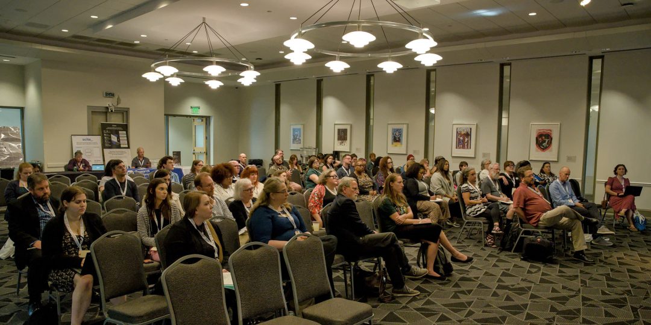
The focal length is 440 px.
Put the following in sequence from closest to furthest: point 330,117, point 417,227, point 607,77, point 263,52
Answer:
point 417,227
point 607,77
point 263,52
point 330,117

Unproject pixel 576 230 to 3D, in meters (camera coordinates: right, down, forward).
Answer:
(3.78, 1.02, 6.66)

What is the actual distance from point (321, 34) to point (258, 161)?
329 inches

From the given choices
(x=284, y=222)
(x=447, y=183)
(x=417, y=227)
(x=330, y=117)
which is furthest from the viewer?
(x=330, y=117)

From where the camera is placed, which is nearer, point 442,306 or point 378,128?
point 442,306

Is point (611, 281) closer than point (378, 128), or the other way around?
point (611, 281)

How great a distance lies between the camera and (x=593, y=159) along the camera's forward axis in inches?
445

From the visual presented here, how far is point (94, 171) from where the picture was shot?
12609 mm

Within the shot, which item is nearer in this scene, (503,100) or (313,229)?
(313,229)

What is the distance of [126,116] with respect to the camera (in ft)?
48.9

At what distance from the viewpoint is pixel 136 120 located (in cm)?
1510

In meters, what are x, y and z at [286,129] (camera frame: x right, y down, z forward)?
(-1.56, -1.32, 17.72)

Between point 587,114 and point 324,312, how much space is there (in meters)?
10.6

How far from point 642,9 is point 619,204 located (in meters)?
3.98

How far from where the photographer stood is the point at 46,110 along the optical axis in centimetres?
1313

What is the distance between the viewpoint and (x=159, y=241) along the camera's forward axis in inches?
150

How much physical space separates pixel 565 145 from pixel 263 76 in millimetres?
10294

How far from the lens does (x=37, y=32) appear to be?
1140 cm

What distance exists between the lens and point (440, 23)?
996cm

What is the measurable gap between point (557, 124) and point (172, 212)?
411 inches

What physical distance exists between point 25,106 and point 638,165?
1774cm

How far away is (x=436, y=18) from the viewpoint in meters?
9.55

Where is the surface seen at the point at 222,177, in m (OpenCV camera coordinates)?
(-1.39, 0.21, 5.95)
